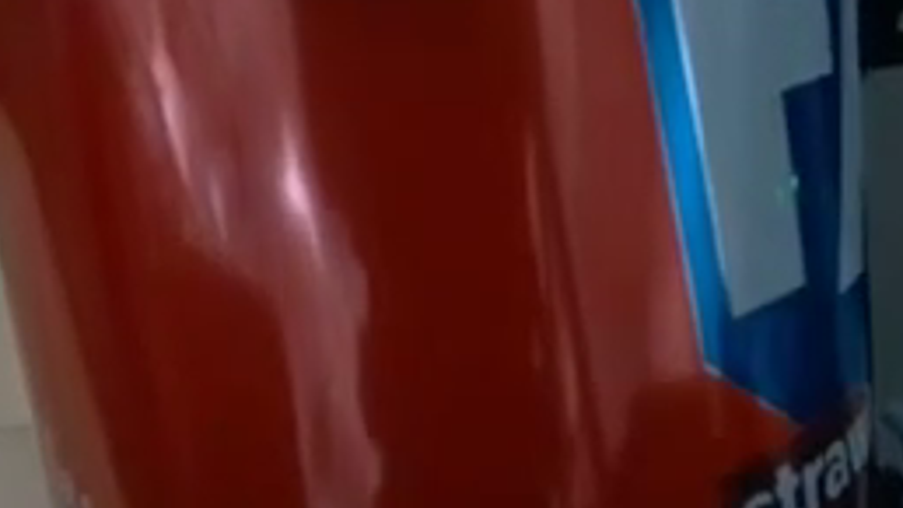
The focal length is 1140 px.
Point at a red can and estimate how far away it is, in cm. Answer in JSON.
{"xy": [425, 162], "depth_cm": 6.5}
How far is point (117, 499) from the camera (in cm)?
7.4
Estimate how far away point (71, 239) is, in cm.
7.0
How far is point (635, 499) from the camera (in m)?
0.070
